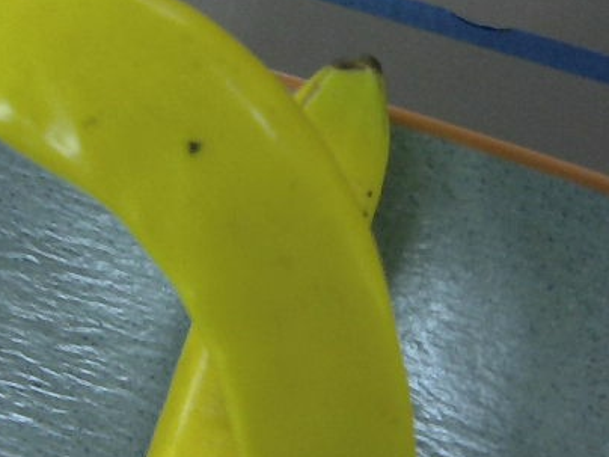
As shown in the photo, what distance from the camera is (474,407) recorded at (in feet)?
0.640

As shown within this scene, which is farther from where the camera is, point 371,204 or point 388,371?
point 371,204

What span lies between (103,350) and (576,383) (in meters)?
0.132

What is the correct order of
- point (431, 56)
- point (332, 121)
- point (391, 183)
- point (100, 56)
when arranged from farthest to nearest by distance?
point (431, 56) > point (391, 183) > point (332, 121) > point (100, 56)

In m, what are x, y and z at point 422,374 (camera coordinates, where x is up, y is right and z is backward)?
(-0.040, 0.032, -0.196)

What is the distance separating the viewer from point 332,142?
0.569ft

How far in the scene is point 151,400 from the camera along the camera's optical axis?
0.666 feet

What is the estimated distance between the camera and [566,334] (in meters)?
0.192

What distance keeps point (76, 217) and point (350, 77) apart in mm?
91

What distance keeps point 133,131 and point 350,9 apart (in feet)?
0.457

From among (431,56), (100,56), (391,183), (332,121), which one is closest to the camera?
(100,56)

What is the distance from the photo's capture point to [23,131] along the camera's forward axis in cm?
14.9

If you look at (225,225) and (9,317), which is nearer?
(225,225)

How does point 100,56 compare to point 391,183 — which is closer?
point 100,56

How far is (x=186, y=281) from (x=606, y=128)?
0.555 ft

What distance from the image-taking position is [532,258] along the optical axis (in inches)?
7.54

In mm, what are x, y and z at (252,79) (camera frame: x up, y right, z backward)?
(32, -11, -149)

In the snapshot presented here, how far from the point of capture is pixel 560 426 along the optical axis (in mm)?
193

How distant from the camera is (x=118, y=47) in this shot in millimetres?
139

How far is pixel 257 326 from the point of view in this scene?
142 mm

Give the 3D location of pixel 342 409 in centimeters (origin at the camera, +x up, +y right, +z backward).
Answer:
(-3.6, 0.8, -14.2)

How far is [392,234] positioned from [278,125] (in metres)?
0.062

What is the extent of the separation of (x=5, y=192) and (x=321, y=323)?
4.56 inches
